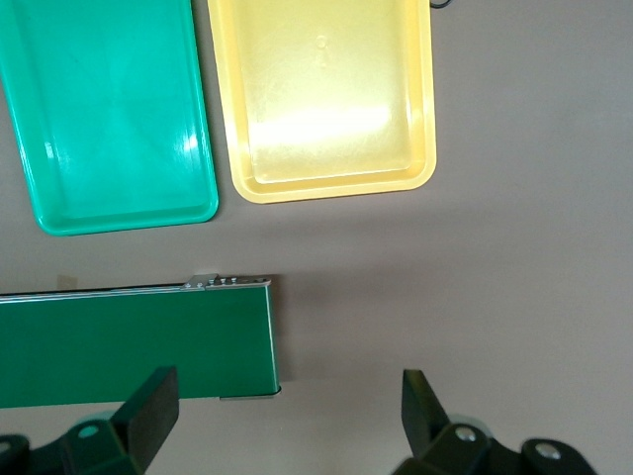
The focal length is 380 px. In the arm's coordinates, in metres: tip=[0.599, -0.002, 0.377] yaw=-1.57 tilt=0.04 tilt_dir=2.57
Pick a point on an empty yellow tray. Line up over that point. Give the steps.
Empty yellow tray: at (321, 94)
Going straight down, the gripper lands at: (315, 240)
Offset right in the image ≈ 0.012 m
Offset up in the image ≈ 0.195 m
Image right, in the arm's axes = (cos(yaw), sin(yaw)) = (cos(-1.57), sin(-1.57)) = (0.001, -1.000)
Image up, in the arm's axes = (-sin(yaw), cos(yaw)) = (1.000, 0.001)
Move = offset right · image right + offset up · image up = 0.012 · (0.001, -1.000) + 0.195 · (1.000, 0.001) = (0.195, -0.012) m
Target = tip + move = (0.599, -0.002) + (0.195, -0.012) = (0.794, -0.014) m
Length of the move = √(0.195² + (-0.012)²) = 0.195 m
Lined up before moving (within 0.02 m)? 0.195 ≥ 0.02, so no
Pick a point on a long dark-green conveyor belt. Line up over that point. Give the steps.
Long dark-green conveyor belt: at (135, 341)
Going straight down, the gripper lands at: (315, 240)
Offset right in the image ≈ -0.235 m
Offset up in the image ≈ -0.122 m
Image right, in the arm's axes = (cos(yaw), sin(yaw)) = (cos(-1.57), sin(-1.57)) = (0.001, -1.000)
Image up, in the arm's axes = (-sin(yaw), cos(yaw)) = (1.000, 0.001)
Move = offset right · image right + offset up · image up = -0.235 · (0.001, -1.000) + (-0.122) · (1.000, 0.001) = (-0.122, 0.235) m
Target = tip + move = (0.599, -0.002) + (-0.122, 0.235) = (0.477, 0.233) m
Length of the move = √((-0.122)² + 0.235²) = 0.265 m
Lined up before moving (within 0.02 m)? 0.265 ≥ 0.02, so no
